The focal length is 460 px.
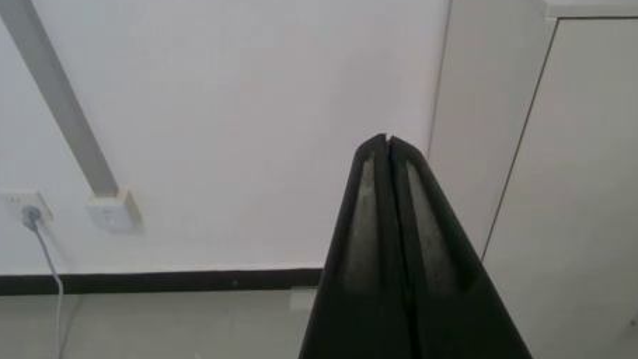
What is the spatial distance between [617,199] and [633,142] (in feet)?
0.224

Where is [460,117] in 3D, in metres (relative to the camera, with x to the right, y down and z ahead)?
(0.153, -0.067, 0.489)

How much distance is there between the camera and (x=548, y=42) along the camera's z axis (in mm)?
281

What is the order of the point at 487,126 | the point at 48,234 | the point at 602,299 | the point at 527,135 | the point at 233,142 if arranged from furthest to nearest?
the point at 48,234 > the point at 233,142 > the point at 602,299 > the point at 487,126 > the point at 527,135

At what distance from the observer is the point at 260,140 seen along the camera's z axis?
67.8cm

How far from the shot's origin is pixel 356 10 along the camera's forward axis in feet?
1.766

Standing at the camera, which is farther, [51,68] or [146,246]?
[146,246]

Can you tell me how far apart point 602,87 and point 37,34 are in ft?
1.956

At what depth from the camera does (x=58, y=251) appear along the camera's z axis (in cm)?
87.0

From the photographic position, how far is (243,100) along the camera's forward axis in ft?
2.068

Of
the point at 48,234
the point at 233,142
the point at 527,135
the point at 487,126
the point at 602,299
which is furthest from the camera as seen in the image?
the point at 48,234

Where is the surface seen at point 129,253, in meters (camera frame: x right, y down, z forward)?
(-0.342, 0.133, 0.867)

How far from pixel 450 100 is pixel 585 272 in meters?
0.236

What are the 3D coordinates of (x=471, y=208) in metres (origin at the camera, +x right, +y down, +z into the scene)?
(0.156, 0.029, 0.465)

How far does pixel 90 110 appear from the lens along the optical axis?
0.649 meters

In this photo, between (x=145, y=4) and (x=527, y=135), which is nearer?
(x=527, y=135)

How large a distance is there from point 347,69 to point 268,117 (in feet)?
0.431

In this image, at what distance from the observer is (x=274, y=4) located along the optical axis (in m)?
0.539

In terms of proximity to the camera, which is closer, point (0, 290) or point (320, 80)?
point (320, 80)

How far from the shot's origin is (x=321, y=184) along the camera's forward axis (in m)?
0.735

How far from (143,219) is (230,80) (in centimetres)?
32.7

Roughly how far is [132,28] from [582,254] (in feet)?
1.838

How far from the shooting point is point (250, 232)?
2.694 ft
